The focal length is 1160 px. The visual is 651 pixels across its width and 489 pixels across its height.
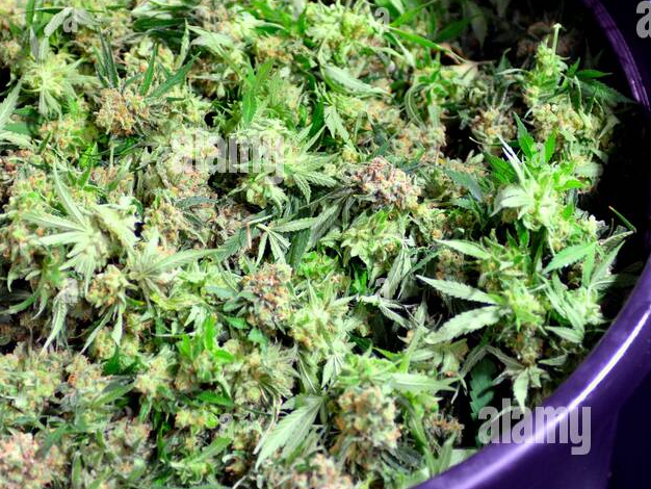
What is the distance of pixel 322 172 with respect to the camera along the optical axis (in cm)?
86

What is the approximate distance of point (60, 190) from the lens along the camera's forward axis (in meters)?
0.80

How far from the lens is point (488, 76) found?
95 centimetres

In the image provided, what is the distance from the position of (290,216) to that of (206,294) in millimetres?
96

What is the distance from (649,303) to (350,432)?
0.20m

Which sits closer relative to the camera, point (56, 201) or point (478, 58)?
point (56, 201)

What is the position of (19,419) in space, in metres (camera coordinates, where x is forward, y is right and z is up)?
(0.76, -0.20, -0.12)

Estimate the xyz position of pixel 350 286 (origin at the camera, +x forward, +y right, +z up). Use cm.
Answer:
(84, 2, -3)

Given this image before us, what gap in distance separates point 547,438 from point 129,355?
0.92 feet

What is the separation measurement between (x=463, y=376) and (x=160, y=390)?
209 mm

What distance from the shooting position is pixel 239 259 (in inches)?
32.8

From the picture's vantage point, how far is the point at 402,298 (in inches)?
33.4

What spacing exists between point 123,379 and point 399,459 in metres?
0.19

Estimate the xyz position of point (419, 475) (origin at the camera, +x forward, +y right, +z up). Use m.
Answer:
(0.77, 0.06, -0.15)

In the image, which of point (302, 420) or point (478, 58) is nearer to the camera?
point (302, 420)

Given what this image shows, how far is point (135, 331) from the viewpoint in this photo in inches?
31.3

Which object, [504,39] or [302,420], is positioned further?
[504,39]

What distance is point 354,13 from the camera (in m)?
0.94

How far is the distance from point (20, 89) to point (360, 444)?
1.26ft

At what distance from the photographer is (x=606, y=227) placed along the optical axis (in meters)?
0.87

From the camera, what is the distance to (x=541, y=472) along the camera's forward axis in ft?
2.31
